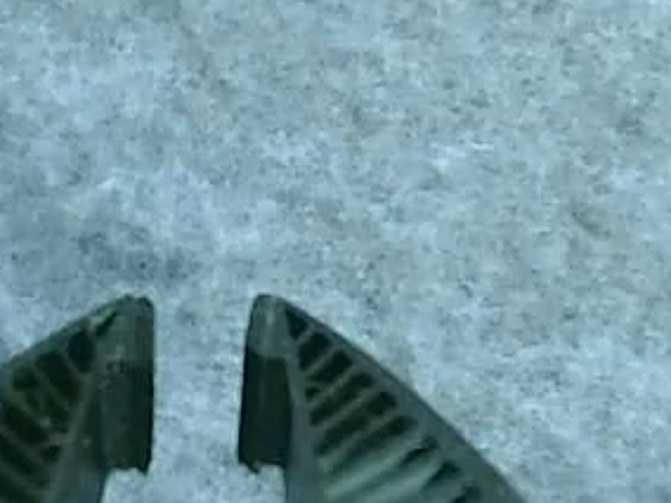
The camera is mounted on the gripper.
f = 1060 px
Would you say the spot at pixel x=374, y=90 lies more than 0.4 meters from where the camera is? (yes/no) no
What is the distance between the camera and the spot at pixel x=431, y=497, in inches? About 3.8 inches from the camera.
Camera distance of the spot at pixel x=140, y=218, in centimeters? The camera is 14.8 centimeters from the spot at pixel x=140, y=218.
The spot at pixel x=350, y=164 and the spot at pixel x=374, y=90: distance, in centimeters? Roughly 1.2 centimeters.
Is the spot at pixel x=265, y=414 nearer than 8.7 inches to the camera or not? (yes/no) yes
